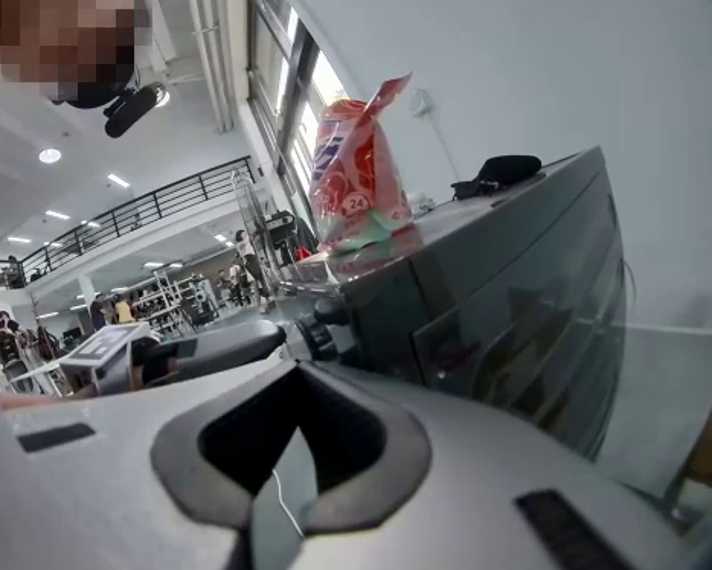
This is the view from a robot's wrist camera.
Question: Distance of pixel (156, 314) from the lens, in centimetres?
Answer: about 391.3cm

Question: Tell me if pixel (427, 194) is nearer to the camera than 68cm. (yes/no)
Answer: no

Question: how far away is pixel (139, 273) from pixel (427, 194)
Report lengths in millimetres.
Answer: about 6521mm

